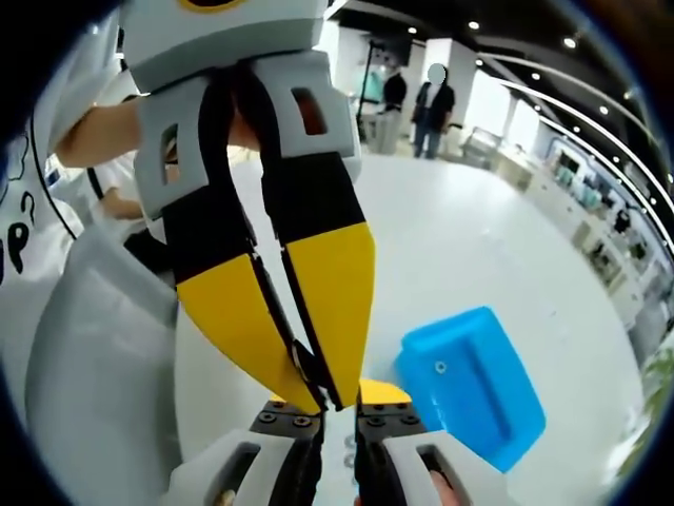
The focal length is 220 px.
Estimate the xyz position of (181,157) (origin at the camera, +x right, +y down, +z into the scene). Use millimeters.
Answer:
(-46, -32, 46)

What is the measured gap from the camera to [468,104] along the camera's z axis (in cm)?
267.1

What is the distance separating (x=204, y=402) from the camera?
0.535 feet

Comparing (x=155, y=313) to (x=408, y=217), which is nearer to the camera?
(x=155, y=313)

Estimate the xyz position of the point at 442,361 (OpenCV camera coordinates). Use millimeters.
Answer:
(116, 106, 219)

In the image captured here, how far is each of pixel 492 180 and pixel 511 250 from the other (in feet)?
1.781

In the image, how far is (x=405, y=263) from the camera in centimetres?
32.8

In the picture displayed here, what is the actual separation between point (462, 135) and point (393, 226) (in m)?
3.094

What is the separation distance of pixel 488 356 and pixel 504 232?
39.3cm

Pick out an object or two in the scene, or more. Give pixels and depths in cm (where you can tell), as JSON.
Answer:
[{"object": "tweezers", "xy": [300, 349]}, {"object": "container", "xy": [474, 391], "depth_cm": 19.1}]

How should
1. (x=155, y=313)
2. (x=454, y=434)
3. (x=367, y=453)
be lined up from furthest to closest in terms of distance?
(x=155, y=313) → (x=454, y=434) → (x=367, y=453)

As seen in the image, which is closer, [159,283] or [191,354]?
[191,354]

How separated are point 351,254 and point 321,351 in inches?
1.04

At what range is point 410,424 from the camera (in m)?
0.064

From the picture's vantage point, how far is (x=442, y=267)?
1.080ft

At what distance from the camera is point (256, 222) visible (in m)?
0.362

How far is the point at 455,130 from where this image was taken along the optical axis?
245.6 cm

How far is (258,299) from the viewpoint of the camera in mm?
51
